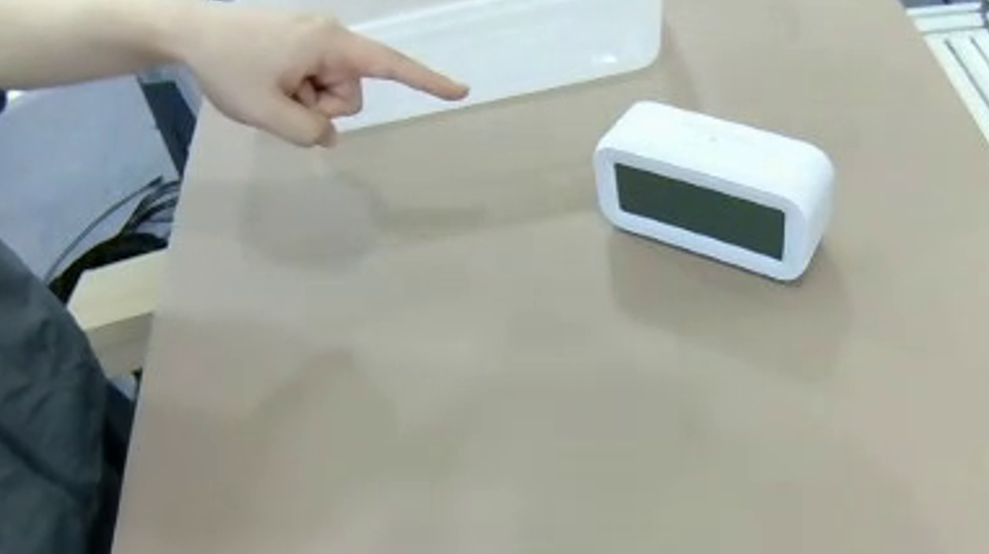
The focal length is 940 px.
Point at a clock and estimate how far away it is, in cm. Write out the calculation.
Pixel: (733, 192)
Opposite edges: (596, 148), (826, 222)
Apparent size = √((826 - 596)² + (222 - 148)²) = 242 px
Physical size ≈ 14.0 cm
Depth = focal length · physical size / apparent size = 940 · 14.0 / 242 = 54.4 cm
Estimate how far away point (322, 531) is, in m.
0.518
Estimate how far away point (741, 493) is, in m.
0.473
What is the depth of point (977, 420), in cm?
46.1
